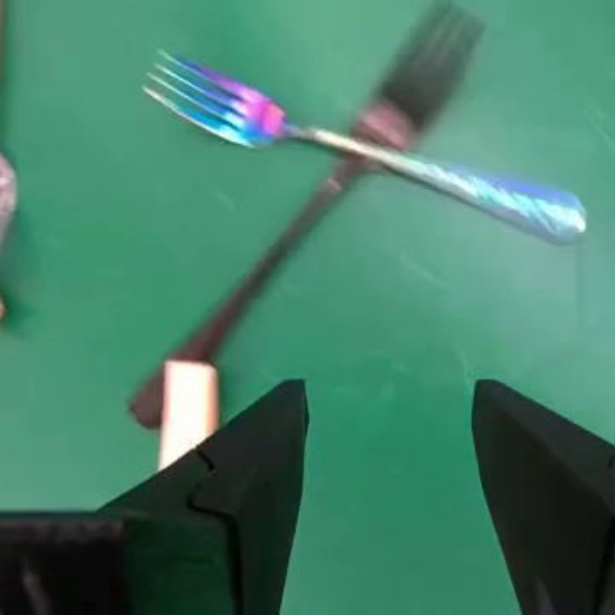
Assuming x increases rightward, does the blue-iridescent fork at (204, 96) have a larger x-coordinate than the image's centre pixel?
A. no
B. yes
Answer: A.
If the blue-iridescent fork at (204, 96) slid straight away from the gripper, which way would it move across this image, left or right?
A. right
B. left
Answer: B.
